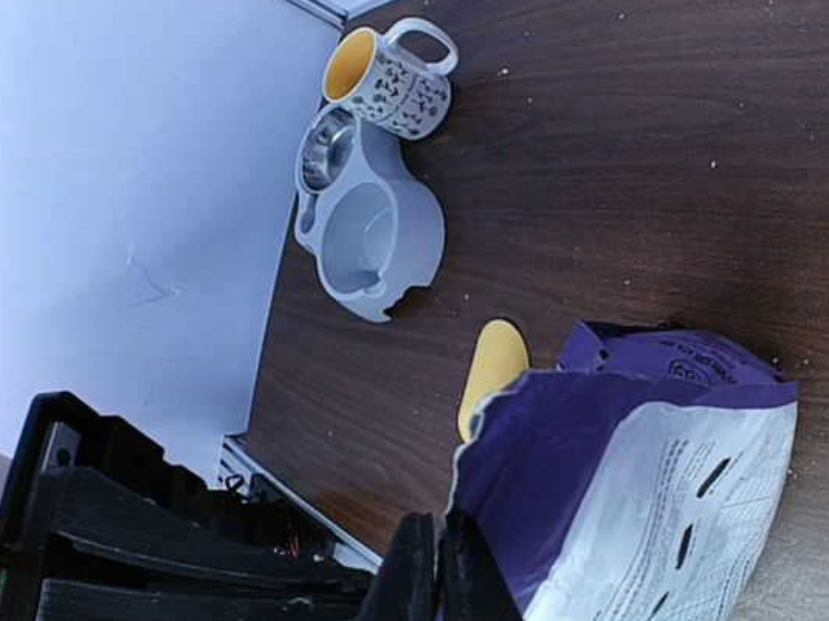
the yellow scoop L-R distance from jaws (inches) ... right: 2
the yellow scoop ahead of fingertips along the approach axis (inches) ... 12
